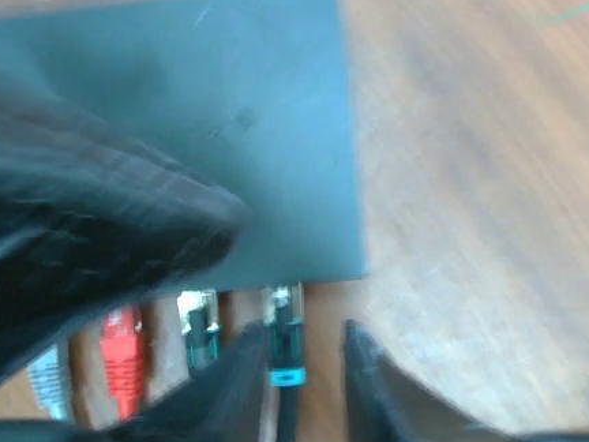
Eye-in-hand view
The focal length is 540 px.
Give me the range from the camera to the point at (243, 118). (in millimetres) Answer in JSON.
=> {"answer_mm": 180}
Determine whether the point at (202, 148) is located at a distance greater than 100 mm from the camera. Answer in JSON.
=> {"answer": true}
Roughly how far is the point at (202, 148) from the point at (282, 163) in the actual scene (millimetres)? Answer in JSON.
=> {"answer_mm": 27}
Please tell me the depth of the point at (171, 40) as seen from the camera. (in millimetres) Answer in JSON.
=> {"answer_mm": 184}
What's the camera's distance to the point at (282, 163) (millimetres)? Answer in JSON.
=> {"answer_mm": 178}
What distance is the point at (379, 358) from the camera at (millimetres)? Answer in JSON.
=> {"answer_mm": 115}
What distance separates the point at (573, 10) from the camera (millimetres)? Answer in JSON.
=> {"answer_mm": 201}
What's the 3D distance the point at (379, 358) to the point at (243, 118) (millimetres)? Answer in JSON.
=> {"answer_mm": 97}
